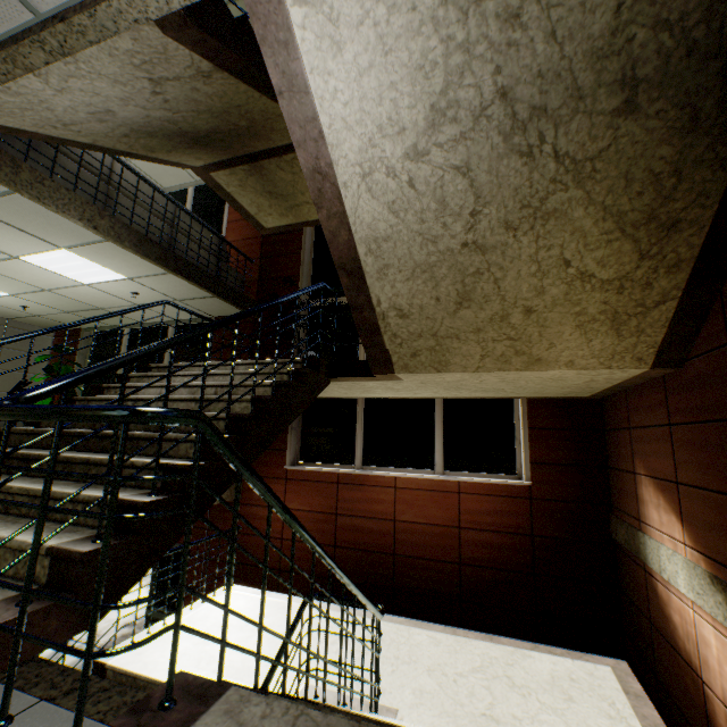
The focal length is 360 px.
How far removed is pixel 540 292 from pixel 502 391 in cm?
231

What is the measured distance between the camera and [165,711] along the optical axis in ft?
3.91

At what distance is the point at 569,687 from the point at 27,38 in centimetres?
729

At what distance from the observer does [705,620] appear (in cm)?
280

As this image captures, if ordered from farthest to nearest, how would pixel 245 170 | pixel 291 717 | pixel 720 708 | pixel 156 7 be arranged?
pixel 245 170 → pixel 720 708 → pixel 156 7 → pixel 291 717

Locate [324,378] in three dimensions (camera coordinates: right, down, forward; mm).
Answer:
(-448, 175, 4156)

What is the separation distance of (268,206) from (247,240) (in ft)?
4.50

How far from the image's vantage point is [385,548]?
5754 millimetres

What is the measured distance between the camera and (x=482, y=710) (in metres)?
3.65

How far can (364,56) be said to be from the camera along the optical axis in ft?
6.50

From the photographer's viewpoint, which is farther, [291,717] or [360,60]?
[360,60]

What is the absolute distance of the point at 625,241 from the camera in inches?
94.7

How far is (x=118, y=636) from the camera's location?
25.5 ft

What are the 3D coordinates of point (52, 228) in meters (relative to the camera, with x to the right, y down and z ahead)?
(-3.85, -1.67, 4.50)

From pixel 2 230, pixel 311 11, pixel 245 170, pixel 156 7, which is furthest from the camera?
pixel 245 170

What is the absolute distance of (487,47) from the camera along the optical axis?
6.09ft

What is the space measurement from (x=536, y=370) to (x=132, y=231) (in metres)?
5.19

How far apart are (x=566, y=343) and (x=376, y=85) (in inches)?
94.6

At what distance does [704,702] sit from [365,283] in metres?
4.28

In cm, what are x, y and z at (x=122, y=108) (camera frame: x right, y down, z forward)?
(-227, -240, 342)

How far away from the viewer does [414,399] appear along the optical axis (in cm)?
625

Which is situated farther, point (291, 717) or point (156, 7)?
point (156, 7)

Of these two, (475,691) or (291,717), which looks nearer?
(291,717)
